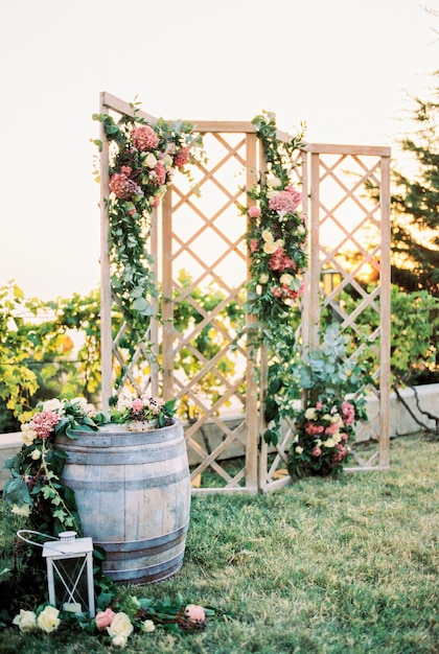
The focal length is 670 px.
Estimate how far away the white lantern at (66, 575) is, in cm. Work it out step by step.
Opposite edges: (89, 537), (91, 617)
True size ≈ 26.5 cm
Size in the image = √((91 − 89)² + (617 − 537)²) = 80 px
Distance from the camera = focal length × true size / size in the image = 670 × 26.5 / 80 = 221.9 cm
